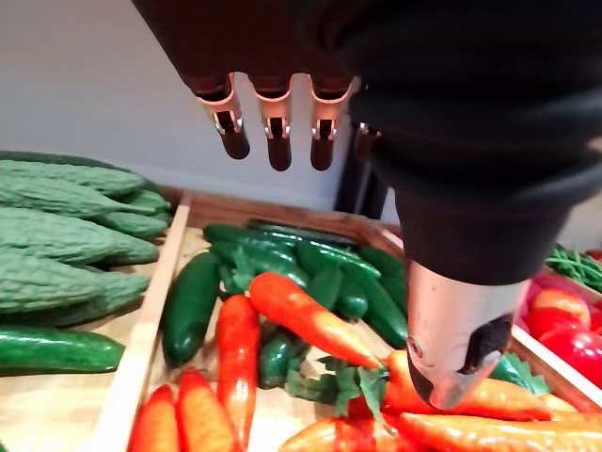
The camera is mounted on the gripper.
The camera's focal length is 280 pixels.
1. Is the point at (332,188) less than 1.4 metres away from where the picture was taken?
Yes.
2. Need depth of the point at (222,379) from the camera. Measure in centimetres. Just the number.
23.9
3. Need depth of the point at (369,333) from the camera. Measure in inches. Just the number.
14.2
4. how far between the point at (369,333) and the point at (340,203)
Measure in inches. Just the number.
17.7
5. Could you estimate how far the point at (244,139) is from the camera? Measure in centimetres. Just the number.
17.6
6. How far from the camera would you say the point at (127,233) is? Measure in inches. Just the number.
15.9
